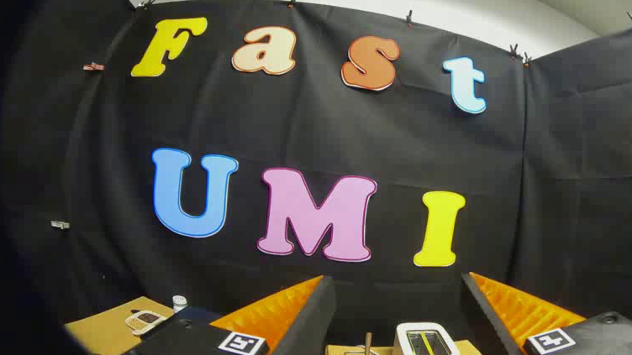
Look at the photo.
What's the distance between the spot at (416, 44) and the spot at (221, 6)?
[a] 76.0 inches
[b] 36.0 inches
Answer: [b]
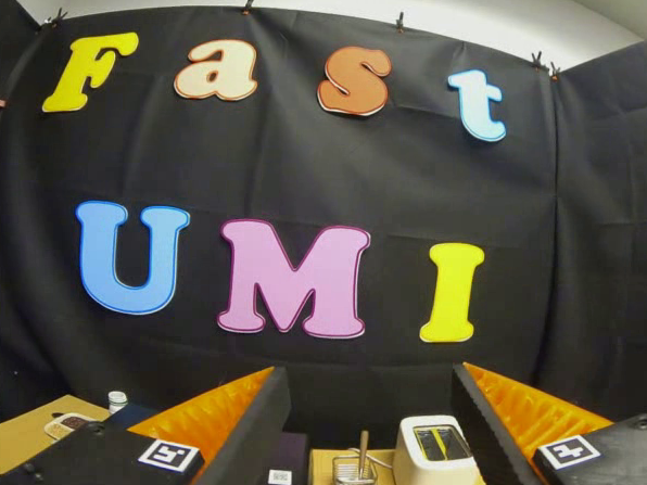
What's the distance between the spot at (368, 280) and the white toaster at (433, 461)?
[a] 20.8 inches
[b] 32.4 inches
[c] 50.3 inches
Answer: [a]
